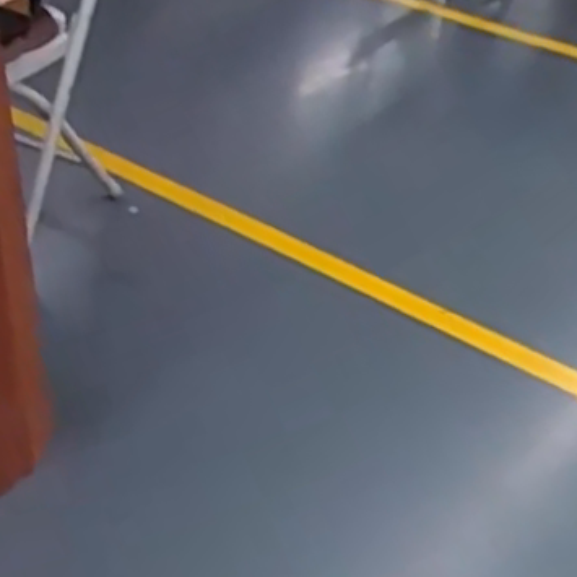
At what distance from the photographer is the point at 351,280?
6.549 feet

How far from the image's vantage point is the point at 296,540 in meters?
2.140

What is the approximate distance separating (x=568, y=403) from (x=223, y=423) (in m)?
0.673

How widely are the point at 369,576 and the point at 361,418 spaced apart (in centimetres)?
33.8

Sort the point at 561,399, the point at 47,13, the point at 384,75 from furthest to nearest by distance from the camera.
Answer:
the point at 384,75
the point at 561,399
the point at 47,13

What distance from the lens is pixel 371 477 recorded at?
82.52 inches

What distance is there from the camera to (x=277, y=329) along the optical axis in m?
2.037

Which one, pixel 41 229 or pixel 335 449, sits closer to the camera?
pixel 41 229

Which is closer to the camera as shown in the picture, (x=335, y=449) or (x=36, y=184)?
(x=36, y=184)

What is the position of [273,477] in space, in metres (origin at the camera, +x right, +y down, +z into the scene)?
(-0.030, 0.400, 2.115)

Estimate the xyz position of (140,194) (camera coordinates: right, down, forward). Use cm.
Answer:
(-29.6, -18.8, 200.7)

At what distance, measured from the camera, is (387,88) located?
2.863 metres

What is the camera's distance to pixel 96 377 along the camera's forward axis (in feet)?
6.575

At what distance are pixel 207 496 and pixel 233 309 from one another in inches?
15.93

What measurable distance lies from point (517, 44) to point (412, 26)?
0.901ft

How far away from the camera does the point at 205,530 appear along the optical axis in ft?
6.911

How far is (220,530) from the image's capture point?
211.0 cm

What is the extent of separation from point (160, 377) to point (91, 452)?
208 millimetres

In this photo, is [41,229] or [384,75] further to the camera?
[384,75]

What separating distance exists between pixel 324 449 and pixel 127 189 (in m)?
0.679

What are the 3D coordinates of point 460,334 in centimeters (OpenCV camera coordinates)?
(33.3, 9.0, 199.3)

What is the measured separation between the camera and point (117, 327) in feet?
6.548

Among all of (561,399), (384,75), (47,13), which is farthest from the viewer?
(384,75)
